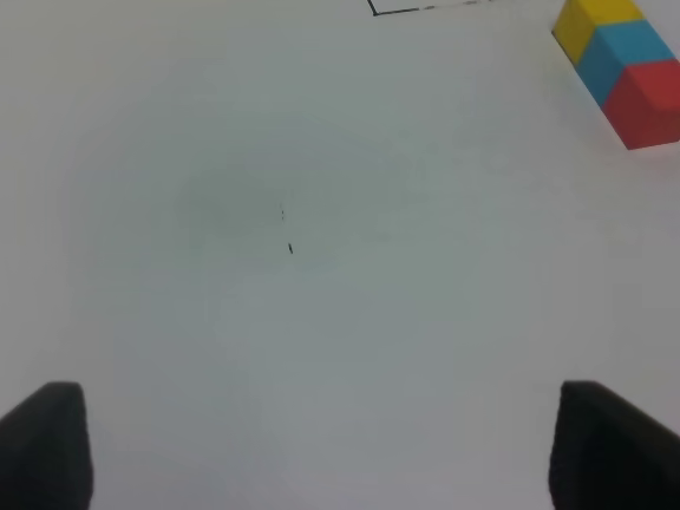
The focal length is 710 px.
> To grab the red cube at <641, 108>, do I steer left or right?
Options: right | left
right
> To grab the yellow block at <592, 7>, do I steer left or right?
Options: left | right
right
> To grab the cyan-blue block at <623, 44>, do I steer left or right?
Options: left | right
right
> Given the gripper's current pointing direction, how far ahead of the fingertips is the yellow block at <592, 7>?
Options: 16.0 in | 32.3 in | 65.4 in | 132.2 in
16.0 in
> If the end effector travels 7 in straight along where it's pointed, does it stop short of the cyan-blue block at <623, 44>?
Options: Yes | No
Yes
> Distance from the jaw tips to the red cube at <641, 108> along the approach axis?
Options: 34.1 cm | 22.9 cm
34.1 cm
